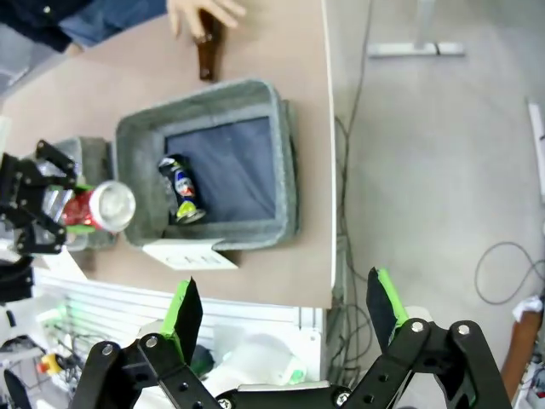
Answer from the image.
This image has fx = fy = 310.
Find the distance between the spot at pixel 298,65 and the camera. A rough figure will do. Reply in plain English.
It's roughly 48cm from the lens.
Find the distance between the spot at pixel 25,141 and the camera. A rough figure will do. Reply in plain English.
It's roughly 74cm from the lens.
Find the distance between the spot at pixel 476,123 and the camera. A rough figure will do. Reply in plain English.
It's roughly 111cm from the lens.
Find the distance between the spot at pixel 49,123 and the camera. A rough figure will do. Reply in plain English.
It's roughly 69cm from the lens.
